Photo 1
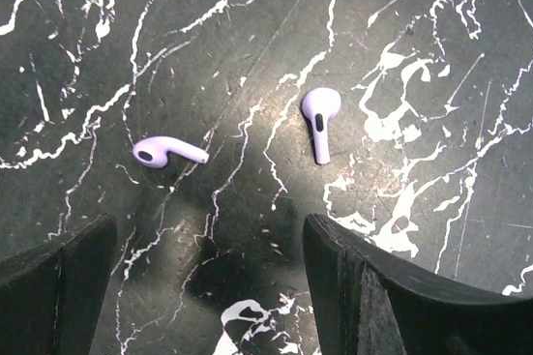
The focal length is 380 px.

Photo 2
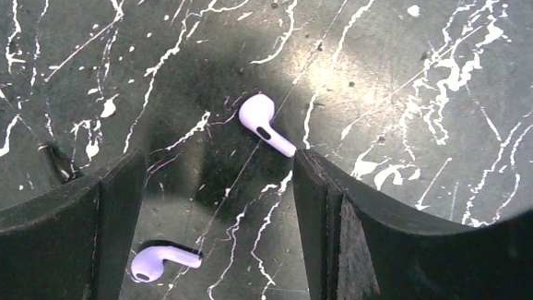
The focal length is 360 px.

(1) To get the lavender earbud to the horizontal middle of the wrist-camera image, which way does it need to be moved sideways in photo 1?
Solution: right
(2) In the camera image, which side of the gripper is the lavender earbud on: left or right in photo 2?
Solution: left
